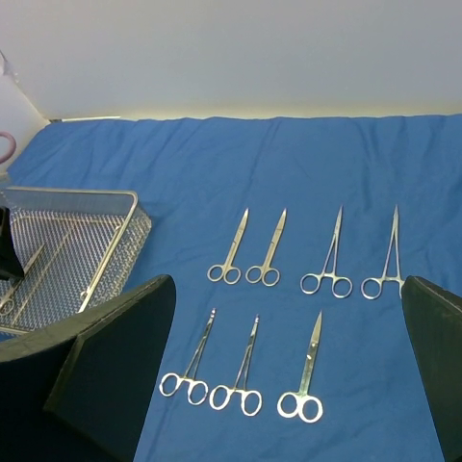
Is the instrument at (302, 397) less than 9 in away from the gripper tips or not? Reply YES or NO.
NO
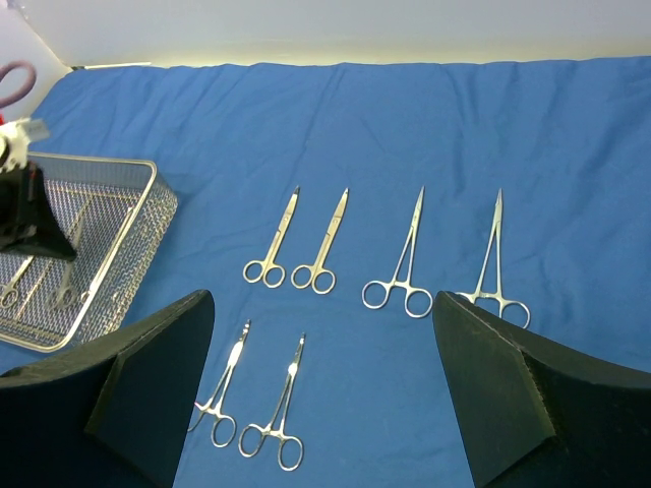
Is the instrument at (388, 285) less than 5 in away from the gripper tips or not? Reply YES or NO.
NO
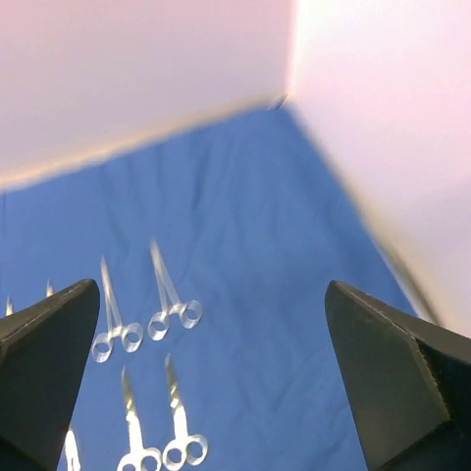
Is the instrument at (180, 444) less than 30 in away from the gripper tips or not? Reply YES or NO.
YES
